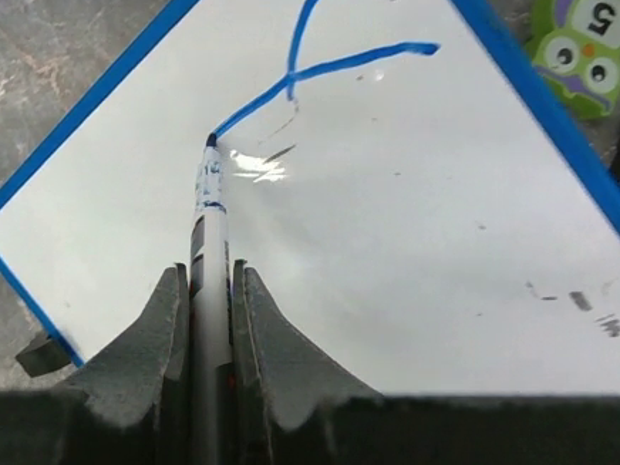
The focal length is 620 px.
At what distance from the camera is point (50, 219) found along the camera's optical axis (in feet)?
0.75

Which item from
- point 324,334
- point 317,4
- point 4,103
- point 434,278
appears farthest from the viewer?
point 4,103

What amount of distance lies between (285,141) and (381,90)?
32 mm

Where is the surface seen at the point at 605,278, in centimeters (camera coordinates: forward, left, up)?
(16.5, -7.3, -1.1)

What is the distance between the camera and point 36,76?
27.2cm

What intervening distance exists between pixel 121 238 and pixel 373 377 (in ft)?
0.33

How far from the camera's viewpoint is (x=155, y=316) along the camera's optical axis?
105 mm

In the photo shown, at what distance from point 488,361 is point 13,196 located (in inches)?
7.13

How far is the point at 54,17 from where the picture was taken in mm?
272

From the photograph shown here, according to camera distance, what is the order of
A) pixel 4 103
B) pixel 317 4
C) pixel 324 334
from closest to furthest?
1. pixel 317 4
2. pixel 324 334
3. pixel 4 103

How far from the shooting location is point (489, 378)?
19.1 cm

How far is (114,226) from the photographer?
8.57 inches

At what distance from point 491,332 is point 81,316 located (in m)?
0.16

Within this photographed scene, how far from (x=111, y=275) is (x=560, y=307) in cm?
15.3

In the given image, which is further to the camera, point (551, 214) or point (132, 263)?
point (132, 263)

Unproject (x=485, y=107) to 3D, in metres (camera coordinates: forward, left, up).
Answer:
(0.155, -0.042, 0.030)

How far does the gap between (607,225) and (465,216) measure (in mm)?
32

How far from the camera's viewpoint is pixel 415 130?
0.16 metres

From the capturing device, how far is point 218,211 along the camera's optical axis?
0.16 metres

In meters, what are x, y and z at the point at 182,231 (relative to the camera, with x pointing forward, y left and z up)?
(0.207, 0.044, 0.000)

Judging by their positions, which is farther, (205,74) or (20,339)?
(20,339)

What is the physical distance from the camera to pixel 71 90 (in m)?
0.28
